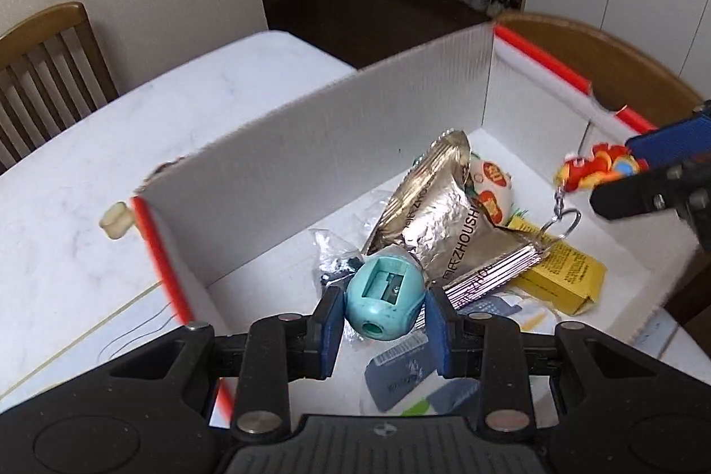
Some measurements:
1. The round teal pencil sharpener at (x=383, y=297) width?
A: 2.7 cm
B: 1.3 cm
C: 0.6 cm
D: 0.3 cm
A: 2.7 cm
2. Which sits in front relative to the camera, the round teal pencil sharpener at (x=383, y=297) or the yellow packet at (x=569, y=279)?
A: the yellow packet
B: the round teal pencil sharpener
B: the round teal pencil sharpener
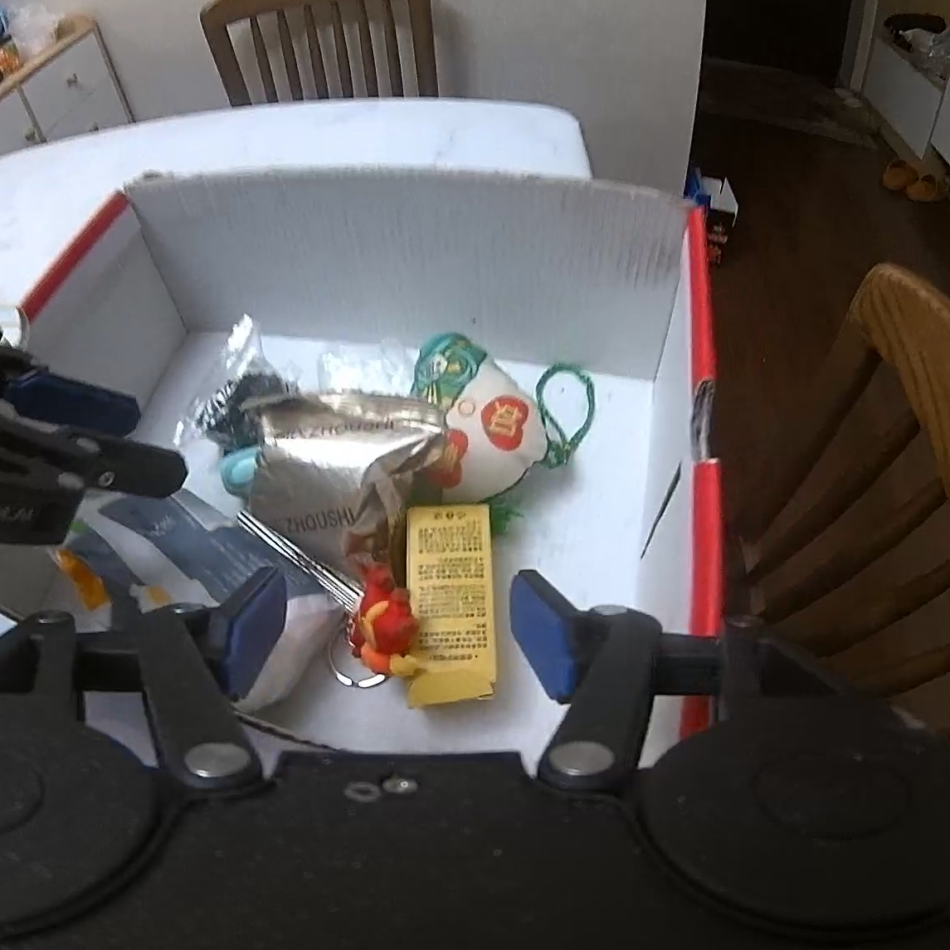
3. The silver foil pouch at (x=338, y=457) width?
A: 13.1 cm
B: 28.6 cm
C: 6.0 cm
C: 6.0 cm
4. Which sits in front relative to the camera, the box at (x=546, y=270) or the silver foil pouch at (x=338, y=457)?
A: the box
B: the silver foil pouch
B: the silver foil pouch
